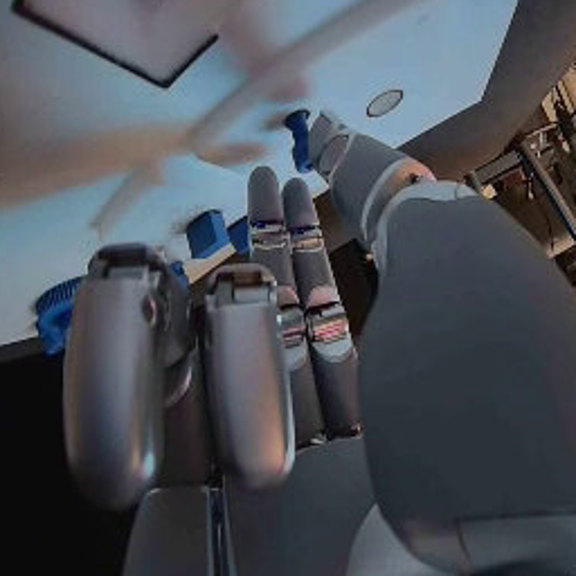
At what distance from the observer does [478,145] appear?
346 millimetres

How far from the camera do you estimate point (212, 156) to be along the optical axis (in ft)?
0.429

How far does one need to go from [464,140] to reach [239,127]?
313 millimetres

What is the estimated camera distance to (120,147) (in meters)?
0.104

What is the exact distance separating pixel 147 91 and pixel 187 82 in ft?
0.045

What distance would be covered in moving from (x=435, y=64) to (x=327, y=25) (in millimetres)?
80

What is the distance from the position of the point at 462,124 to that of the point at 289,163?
207mm

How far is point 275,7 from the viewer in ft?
0.247

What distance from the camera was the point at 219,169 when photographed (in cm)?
14.5

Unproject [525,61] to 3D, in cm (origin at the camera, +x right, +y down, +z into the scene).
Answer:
(17.7, -14.5, 15.6)

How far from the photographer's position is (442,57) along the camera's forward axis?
0.124 m

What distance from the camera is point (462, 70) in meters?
0.143

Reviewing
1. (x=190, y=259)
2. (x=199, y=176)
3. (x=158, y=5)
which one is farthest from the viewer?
(x=190, y=259)

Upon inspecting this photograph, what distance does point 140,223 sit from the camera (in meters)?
0.157

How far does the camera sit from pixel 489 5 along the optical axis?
0.092 metres

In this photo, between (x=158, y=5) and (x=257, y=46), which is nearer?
(x=158, y=5)

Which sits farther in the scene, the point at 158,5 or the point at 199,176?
the point at 199,176

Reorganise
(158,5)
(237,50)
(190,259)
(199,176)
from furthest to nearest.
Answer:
1. (190,259)
2. (199,176)
3. (237,50)
4. (158,5)

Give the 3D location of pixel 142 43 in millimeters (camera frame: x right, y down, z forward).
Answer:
(-33, -38, 53)

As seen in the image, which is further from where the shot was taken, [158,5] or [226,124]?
[226,124]

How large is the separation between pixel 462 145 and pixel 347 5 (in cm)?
32.0

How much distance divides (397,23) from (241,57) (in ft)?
0.193

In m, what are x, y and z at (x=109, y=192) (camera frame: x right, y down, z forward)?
(-0.081, -0.031, 0.124)
